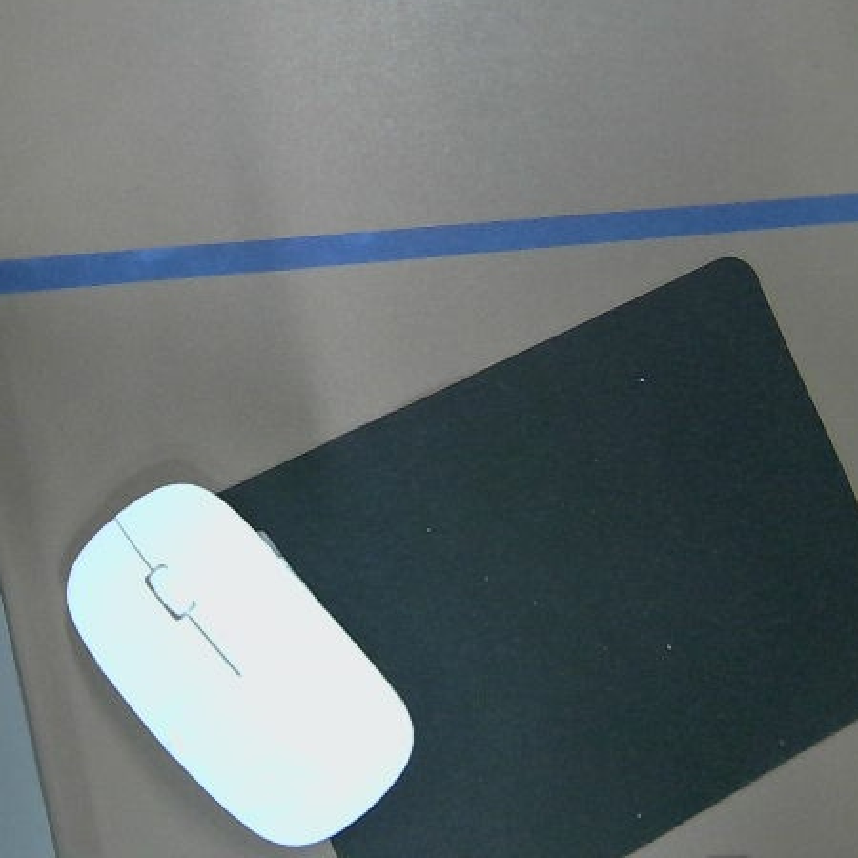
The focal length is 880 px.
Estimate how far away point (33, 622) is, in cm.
28.6
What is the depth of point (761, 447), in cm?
33.4
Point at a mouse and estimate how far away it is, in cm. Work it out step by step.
Position in the image: (258, 694)
Edges: (111, 520), (360, 814)
Span in the image = sqrt((360 - 111)^2 + (814 - 520)^2) = 385 px
Real span ≈ 12.3 cm
Depth = focal length * real span / span in the image = 880 * 12.3 / 385 = 28.1 cm
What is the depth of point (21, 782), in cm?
26.6
